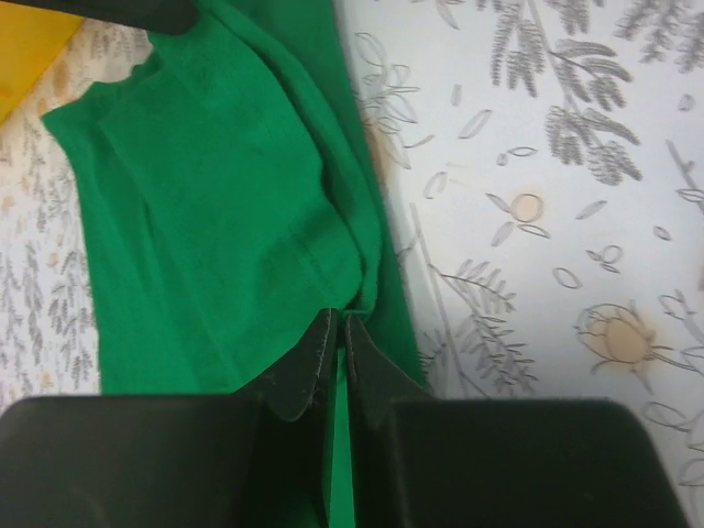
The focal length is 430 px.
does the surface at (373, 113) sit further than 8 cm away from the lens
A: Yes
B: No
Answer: A
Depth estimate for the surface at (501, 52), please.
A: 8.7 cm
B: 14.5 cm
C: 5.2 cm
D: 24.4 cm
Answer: B
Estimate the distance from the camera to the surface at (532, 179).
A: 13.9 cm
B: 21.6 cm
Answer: A
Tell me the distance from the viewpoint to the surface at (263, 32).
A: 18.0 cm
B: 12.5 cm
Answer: A
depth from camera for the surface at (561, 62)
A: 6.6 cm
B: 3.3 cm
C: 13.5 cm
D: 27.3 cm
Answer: C
